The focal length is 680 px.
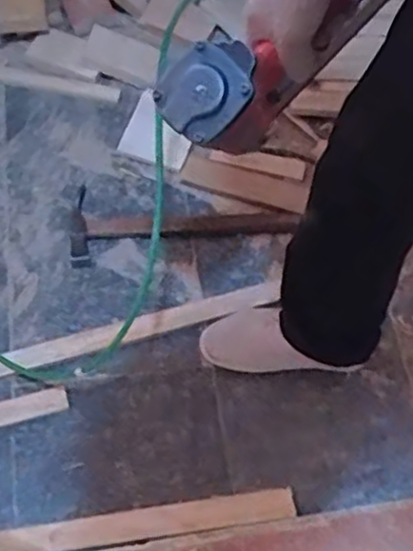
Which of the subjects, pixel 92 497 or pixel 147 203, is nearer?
pixel 92 497

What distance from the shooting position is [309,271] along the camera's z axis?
80.4 centimetres

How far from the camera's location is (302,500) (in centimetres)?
97.4

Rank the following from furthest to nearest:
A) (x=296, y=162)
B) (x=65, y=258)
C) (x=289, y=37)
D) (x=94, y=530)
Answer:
(x=296, y=162) > (x=65, y=258) > (x=94, y=530) > (x=289, y=37)

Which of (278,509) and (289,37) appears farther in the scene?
(278,509)

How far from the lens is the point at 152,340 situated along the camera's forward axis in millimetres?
1062

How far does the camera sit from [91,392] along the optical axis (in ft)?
3.363

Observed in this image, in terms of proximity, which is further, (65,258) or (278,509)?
(65,258)

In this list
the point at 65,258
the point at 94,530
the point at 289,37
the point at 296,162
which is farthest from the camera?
the point at 296,162

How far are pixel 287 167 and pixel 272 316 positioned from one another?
330 mm

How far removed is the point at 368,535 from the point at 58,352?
1.722 ft

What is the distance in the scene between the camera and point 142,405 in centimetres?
101.9

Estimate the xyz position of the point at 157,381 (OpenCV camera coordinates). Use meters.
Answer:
(-0.075, 0.160, 1.034)

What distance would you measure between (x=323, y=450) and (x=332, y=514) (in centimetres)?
8.9

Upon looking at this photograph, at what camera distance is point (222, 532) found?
0.937m

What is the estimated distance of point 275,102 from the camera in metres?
0.721

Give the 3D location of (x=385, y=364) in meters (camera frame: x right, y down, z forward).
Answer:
(0.273, 0.137, 1.059)

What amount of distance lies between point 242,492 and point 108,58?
82.9cm

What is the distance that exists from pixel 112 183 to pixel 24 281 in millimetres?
238

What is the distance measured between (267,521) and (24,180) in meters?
0.702

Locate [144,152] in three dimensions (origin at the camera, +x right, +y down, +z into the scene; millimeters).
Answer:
(-116, -228, 1258)

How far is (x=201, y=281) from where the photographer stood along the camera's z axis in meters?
1.132

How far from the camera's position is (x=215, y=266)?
1147 mm
